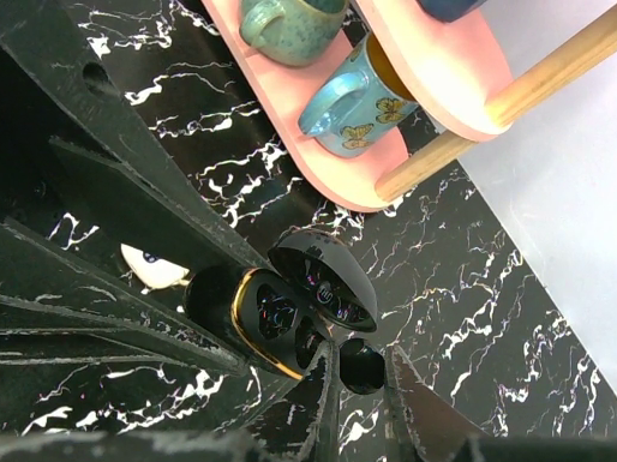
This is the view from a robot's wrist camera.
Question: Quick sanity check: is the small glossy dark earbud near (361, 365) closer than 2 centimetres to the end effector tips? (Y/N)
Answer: Y.

